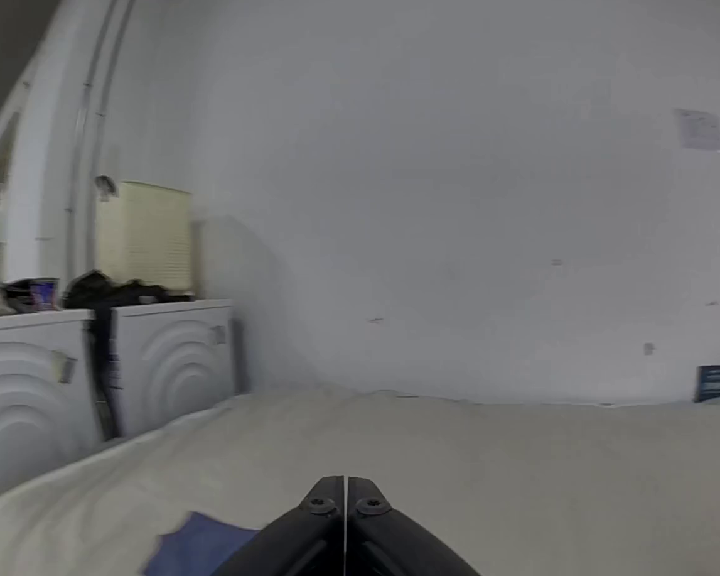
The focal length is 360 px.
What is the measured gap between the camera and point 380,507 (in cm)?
8.2

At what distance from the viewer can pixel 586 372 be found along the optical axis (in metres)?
1.023

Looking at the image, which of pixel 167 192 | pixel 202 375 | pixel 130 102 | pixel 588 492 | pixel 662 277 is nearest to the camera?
pixel 588 492

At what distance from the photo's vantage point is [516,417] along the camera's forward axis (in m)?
0.895

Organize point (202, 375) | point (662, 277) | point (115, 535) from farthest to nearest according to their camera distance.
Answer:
1. point (202, 375)
2. point (662, 277)
3. point (115, 535)

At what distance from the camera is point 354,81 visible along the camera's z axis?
1349mm

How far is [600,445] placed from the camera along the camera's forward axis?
0.652 meters

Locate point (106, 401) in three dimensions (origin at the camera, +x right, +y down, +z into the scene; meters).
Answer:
(-0.785, 0.335, 0.882)

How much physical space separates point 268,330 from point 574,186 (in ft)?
4.323

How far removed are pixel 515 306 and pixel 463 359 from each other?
256mm

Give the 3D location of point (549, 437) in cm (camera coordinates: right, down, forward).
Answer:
(46.6, 35.3, 74.1)

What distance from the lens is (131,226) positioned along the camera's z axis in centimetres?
121.4

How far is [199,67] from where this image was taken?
1.697 m

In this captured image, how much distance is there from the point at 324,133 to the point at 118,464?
135.0 cm

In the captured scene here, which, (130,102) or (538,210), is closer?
(538,210)

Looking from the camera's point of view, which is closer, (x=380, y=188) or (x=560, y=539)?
(x=560, y=539)

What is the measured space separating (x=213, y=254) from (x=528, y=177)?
1394 mm

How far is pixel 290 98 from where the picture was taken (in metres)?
1.465

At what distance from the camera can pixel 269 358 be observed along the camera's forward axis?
4.910ft

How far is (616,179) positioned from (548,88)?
0.408 metres

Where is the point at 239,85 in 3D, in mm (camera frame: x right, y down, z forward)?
(-598, -1041, 1578)

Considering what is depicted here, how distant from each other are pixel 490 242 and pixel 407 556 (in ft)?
3.943
